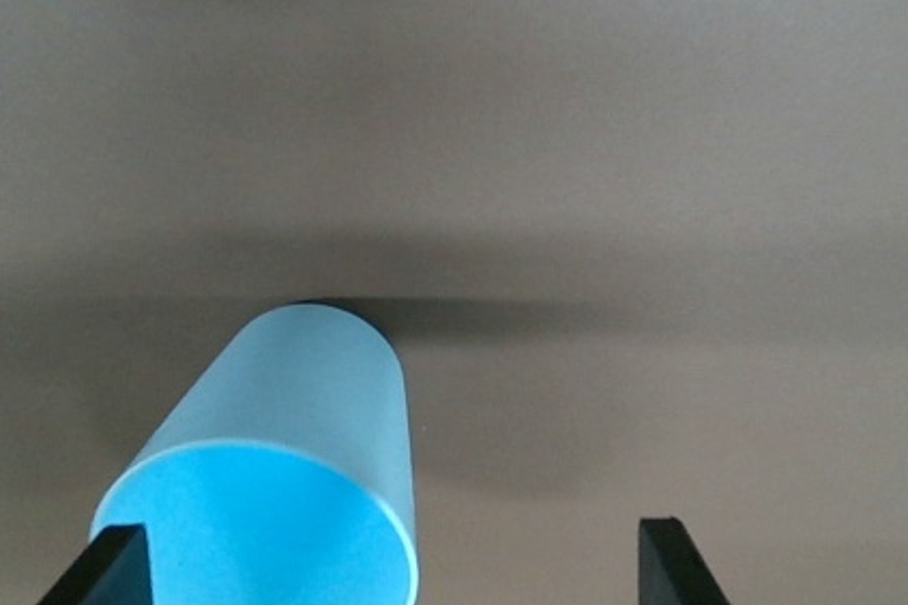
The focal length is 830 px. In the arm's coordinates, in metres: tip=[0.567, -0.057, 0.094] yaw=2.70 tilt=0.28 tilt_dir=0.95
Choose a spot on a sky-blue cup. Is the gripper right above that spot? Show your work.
Sky-blue cup: pixel (305, 580)
Spot straight below the gripper: (430, 297)
Error right in the picture ~ -0.032 m
Error up in the picture ~ -0.059 m
Picture right, in the arm's axes = (cos(yaw), sin(yaw)) = (cos(2.70), sin(2.70)) = (-0.904, 0.427)
Picture up, in the arm's axes = (-sin(yaw), cos(yaw)) = (-0.427, -0.904)
Move = error right * picture right + error up * picture up = -0.032 * (-0.904, 0.427) + (-0.059) * (-0.427, -0.904) = (0.054, 0.040) m
Goal = tip + move = (0.567, -0.057) + (0.054, 0.040) = (0.621, -0.017) m
Distance to move = sqrt(0.054**2 + 0.040**2) = 0.067 m
Lined up (within 0.02 m)? 0.067 >= 0.02, so no
